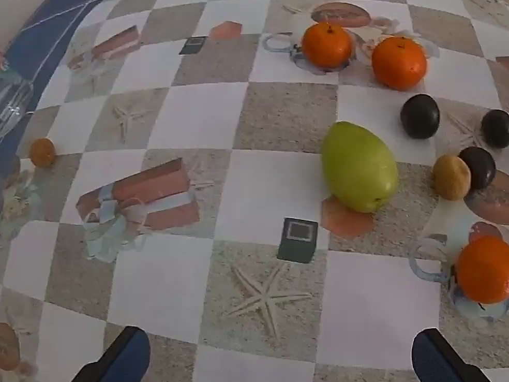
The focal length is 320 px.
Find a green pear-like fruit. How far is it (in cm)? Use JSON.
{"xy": [357, 164], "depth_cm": 15.4}
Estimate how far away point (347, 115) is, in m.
0.202
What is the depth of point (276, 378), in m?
0.161
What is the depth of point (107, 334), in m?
0.179
